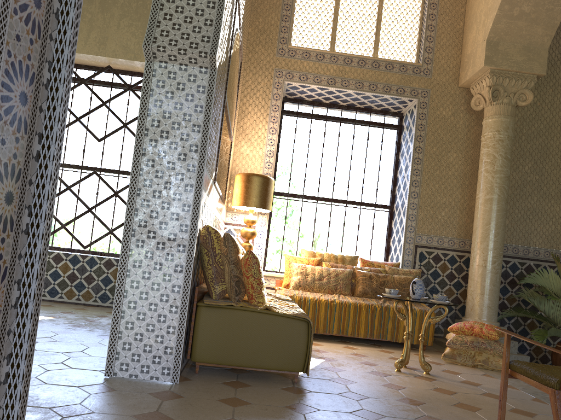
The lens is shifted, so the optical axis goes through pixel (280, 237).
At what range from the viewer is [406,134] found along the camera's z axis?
34.9 ft

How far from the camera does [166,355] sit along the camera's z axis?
466cm

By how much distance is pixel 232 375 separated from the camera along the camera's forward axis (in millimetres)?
5239

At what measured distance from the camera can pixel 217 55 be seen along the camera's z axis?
4.65 metres

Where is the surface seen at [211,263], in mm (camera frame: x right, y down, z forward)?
(-755, 289, 5330)

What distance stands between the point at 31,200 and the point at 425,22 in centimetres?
1063

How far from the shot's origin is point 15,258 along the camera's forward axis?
1.19 meters

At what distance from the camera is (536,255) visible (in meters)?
10.1

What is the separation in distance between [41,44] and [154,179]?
3585 millimetres

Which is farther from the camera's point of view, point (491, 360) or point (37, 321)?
point (491, 360)

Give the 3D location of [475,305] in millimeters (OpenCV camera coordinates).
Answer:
(3677, 1290, 9133)

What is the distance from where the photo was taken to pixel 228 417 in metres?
3.86

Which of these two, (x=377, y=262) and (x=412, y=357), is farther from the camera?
(x=377, y=262)

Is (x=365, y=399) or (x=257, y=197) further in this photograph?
(x=257, y=197)

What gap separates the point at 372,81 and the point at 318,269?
4148mm

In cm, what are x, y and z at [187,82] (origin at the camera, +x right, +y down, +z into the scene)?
(-92, -153, 478)

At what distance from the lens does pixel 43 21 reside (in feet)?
3.91

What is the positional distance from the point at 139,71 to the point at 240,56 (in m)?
2.94

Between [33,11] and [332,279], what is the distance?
814cm

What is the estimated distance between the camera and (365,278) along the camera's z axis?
29.9 ft

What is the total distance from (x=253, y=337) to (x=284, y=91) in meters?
6.89

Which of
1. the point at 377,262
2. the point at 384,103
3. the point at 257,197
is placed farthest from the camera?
the point at 384,103

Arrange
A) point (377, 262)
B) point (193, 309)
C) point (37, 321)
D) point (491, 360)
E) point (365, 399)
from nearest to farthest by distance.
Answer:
point (37, 321)
point (365, 399)
point (193, 309)
point (491, 360)
point (377, 262)
